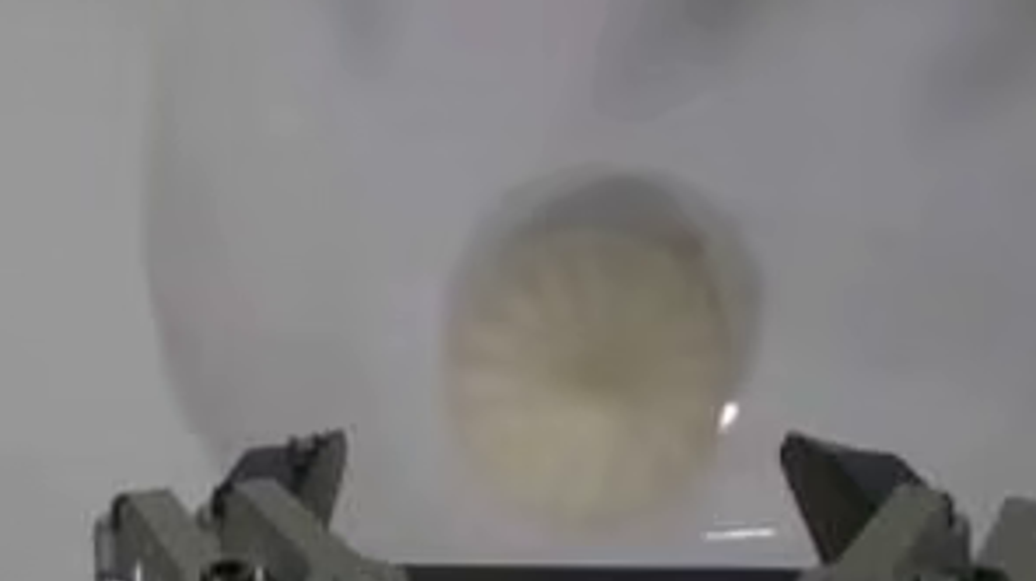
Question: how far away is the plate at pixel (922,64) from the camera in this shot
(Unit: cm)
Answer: 32.1 cm

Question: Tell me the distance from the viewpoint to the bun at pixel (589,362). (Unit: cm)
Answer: 32.2 cm

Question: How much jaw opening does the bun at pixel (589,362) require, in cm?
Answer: 8.3 cm

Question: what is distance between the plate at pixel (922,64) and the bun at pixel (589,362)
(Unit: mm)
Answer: 125 mm

